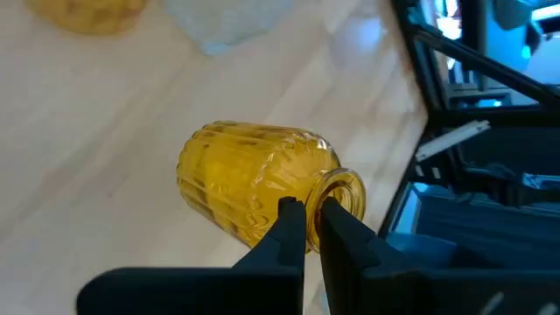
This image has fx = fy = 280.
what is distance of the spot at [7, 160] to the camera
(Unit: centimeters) Looks like 15.1 centimeters.
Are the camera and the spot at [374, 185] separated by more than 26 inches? no
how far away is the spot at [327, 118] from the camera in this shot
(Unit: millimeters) Depth: 401 millimeters.
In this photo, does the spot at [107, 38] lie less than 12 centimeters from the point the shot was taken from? no
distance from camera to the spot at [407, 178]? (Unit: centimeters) About 58.7 centimeters from the camera.
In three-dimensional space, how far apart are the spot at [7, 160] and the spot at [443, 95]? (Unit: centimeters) Somewhere around 72.6 centimeters.
